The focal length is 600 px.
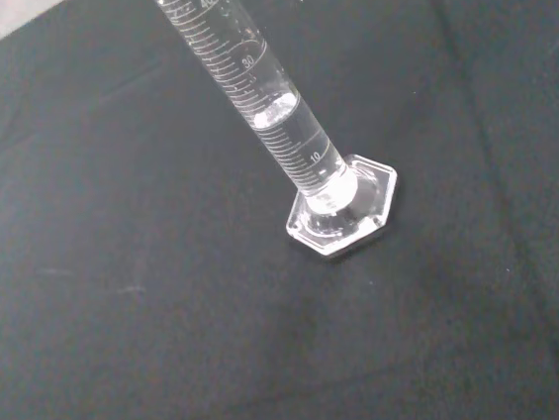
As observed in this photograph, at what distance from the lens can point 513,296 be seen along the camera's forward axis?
0.772 ft

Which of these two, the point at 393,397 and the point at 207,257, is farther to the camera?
the point at 207,257

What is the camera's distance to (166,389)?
0.986ft

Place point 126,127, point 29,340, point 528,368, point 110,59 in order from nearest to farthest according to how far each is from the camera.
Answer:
1. point 528,368
2. point 29,340
3. point 126,127
4. point 110,59

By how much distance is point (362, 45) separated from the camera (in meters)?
0.403

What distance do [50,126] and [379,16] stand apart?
0.346 metres

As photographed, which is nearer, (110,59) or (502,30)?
(502,30)

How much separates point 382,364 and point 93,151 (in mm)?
351

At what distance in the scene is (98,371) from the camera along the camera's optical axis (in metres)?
0.335

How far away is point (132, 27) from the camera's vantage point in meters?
0.656

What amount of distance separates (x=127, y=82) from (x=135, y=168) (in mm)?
145

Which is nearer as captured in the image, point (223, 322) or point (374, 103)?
point (223, 322)

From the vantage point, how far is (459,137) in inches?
11.98

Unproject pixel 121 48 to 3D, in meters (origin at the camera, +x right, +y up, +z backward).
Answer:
(-0.163, 0.167, -0.632)

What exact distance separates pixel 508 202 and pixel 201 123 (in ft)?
0.821

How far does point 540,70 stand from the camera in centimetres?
30.4

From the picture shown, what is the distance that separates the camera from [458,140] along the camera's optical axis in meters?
0.303

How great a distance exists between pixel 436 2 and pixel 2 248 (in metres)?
0.373

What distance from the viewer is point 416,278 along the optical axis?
264mm

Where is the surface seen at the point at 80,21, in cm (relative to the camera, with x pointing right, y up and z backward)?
(-24.6, 23.4, -76.4)

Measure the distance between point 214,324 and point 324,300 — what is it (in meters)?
0.063

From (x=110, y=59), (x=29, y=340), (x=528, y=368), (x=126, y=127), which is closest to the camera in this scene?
(x=528, y=368)

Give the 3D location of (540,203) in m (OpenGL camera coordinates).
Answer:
(0.110, 0.003, -0.255)
